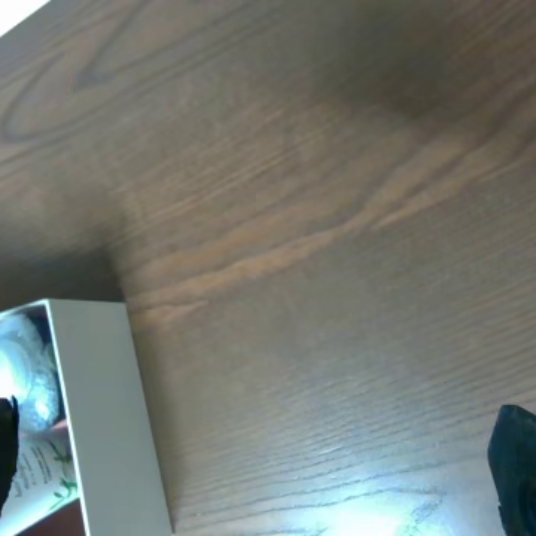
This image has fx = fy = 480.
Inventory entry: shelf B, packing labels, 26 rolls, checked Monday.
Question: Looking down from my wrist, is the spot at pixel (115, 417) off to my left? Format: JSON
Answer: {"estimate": true}

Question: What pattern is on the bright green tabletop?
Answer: The surface is brown rather than bright green, and it has a wood-grain pattern.

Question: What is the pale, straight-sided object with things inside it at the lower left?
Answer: It is an open white or light grey box.

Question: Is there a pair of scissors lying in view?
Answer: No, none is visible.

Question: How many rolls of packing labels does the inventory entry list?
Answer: 26 rolls

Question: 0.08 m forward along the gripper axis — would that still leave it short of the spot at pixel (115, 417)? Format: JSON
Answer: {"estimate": true}

